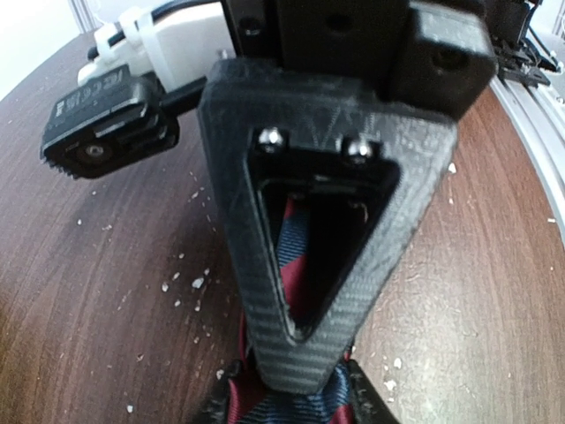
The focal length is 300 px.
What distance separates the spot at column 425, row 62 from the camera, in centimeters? 5.0 cm.
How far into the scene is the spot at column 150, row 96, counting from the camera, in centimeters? 8.4 cm.
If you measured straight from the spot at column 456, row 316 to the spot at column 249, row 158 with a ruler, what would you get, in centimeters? 10.0 cm.
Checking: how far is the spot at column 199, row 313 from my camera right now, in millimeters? 113 mm.
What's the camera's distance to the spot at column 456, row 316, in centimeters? 10.4 cm.
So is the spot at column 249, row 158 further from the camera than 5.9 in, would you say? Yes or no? No.
